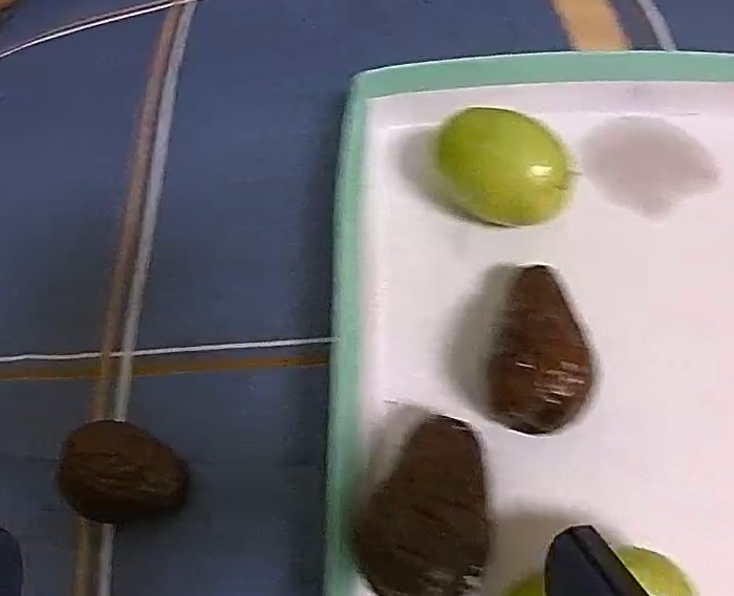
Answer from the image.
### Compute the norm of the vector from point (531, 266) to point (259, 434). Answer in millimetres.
105 mm

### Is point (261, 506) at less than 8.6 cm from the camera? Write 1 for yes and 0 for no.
0

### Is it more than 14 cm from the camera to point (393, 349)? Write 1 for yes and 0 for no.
1

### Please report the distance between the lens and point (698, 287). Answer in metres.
0.206 m

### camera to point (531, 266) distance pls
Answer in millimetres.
205 mm

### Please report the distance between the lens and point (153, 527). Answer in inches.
7.8 in

